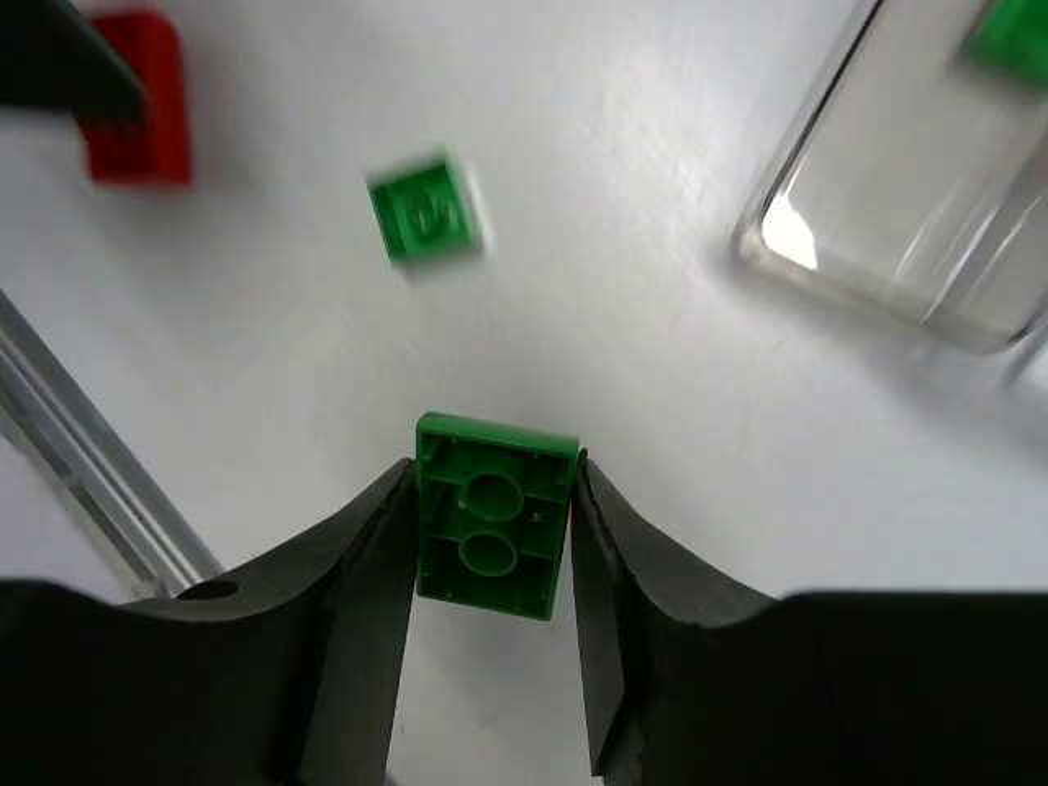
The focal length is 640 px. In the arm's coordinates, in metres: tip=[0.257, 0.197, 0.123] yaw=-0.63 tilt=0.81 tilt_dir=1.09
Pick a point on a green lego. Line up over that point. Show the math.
Green lego: pixel (493, 521)
Where the gripper would land: (497, 474)
Gap right in the image ≈ 0.003 m
Gap up in the image ≈ -0.007 m
Image right, in the arm's axes = (cos(yaw), sin(yaw)) = (cos(-0.63), sin(-0.63)) = (0.808, -0.589)
Image up, in the arm's axes = (-sin(yaw), cos(yaw)) = (0.589, 0.808)
Move = gap right × image right + gap up × image up = 0.003 × (0.808, -0.589) + (-0.007) × (0.589, 0.808) = (-0.002, -0.007) m
New position = tip + move = (0.257, 0.197) + (-0.002, -0.007) = (0.255, 0.190) m
Length of the move = √((-0.002)² + (-0.007)²) = 0.007 m
Already lined up (within 0.02 m)? 0.007 < 0.02, so yes
